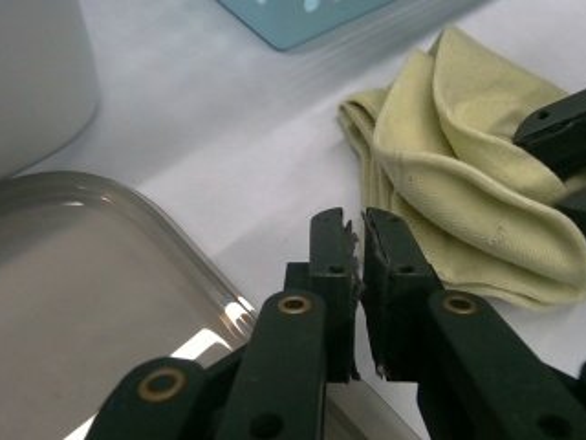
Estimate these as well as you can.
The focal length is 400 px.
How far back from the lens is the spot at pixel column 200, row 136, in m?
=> 0.140
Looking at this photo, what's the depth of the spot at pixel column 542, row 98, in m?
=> 0.129
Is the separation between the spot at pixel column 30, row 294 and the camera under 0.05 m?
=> nope
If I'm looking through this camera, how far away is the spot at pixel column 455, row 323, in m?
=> 0.050
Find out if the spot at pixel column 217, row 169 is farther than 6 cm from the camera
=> yep
